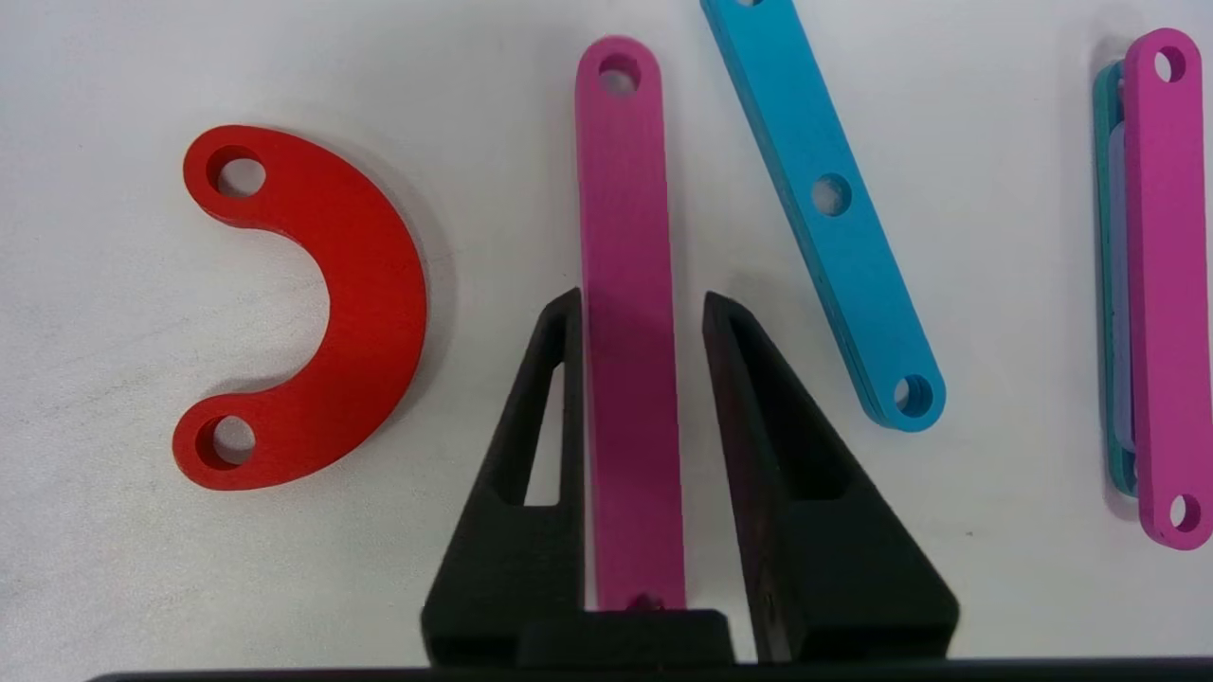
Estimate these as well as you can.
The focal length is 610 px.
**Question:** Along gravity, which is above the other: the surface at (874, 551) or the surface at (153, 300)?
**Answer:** The surface at (874, 551)

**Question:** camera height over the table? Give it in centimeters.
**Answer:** Approximately 13.3 cm

